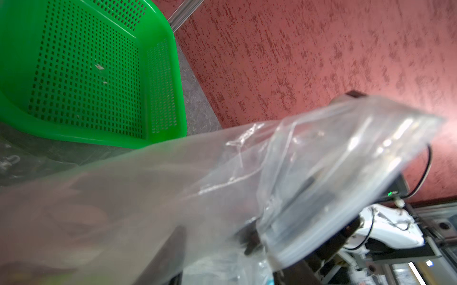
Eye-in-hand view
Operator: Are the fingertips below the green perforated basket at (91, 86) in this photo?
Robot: yes
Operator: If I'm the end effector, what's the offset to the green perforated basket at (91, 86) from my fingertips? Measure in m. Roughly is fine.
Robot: 0.26 left; 0.04 up; 0.26 forward
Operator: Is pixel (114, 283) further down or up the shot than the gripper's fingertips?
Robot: down
